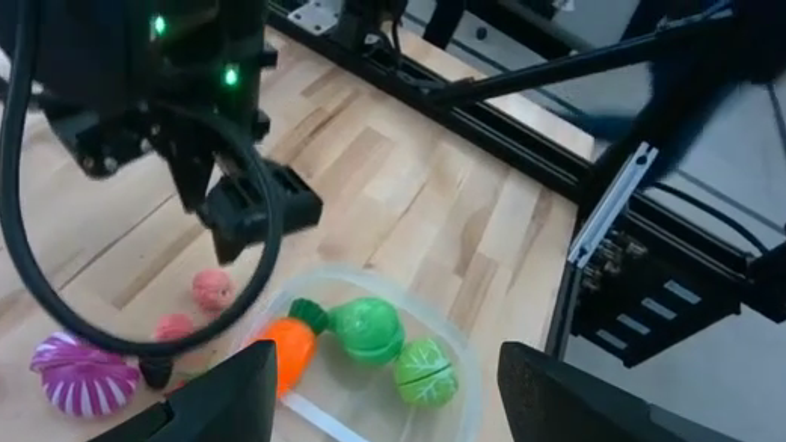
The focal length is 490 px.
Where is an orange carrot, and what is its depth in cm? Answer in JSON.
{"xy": [296, 329], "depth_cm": 34.5}
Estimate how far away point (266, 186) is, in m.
0.24
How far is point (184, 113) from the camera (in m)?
0.24
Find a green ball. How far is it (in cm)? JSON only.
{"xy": [426, 379], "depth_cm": 35.2}
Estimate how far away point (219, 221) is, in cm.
24.1
